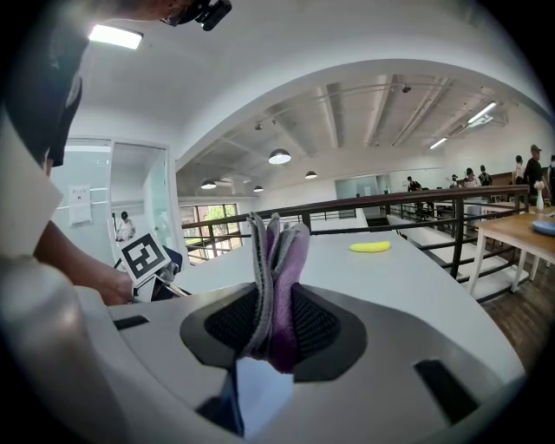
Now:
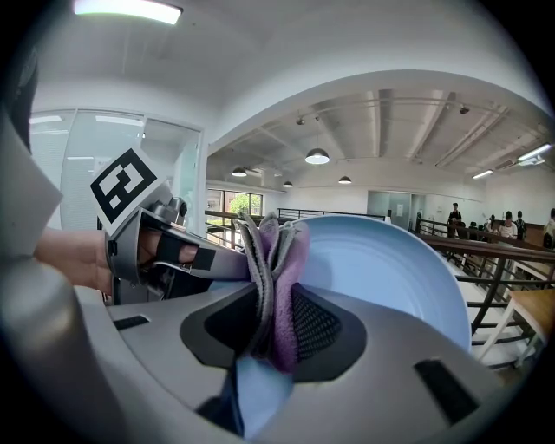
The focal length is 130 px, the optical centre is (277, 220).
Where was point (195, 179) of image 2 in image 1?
[167, 197]
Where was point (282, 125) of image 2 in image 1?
[242, 132]
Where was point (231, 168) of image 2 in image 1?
[200, 182]
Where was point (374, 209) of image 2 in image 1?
[343, 196]
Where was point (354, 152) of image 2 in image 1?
[314, 147]
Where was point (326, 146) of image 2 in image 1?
[286, 145]
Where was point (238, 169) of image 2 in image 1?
[207, 181]
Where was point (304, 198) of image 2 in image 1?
[277, 199]
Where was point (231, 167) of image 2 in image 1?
[200, 181]
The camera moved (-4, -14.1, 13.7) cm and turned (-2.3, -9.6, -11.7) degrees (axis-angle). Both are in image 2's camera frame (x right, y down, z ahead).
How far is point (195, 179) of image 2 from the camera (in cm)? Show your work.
Same point in image 1: (167, 197)
Lens distortion: too large to triangulate
Depth by eye ≈ 190.7 cm
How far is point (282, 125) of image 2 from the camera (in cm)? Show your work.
Same point in image 1: (242, 132)
Lens distortion: too large to triangulate
Depth by eye ≈ 342.8 cm
